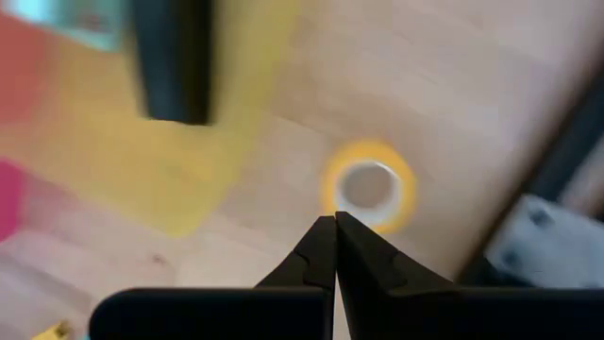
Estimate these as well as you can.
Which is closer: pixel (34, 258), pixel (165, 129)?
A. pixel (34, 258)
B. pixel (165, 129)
B

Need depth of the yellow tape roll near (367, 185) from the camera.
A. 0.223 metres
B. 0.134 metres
A

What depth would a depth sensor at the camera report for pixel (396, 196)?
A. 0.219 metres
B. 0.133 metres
A

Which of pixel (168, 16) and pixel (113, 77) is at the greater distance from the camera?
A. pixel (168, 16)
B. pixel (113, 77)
B

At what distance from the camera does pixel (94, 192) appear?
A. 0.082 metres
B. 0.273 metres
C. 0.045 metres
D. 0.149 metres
B

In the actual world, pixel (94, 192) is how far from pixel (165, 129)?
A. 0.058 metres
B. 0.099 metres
B

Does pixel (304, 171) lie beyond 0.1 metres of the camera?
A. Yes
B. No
A

